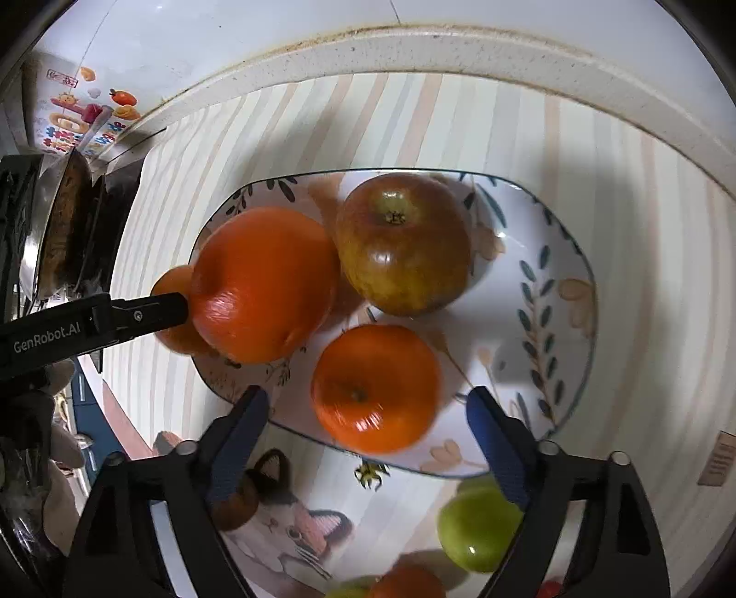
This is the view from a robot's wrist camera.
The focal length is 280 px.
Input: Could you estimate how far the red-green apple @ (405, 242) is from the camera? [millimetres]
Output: It's roughly 101mm from the lens.
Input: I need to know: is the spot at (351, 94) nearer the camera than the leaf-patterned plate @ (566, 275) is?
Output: no
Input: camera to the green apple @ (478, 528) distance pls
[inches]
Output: I'd say 3.9in.
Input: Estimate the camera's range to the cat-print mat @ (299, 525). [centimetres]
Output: I'd say 18.1cm.
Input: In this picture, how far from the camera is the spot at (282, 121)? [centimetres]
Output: Approximately 21.3cm.
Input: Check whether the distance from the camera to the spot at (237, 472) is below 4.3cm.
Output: no
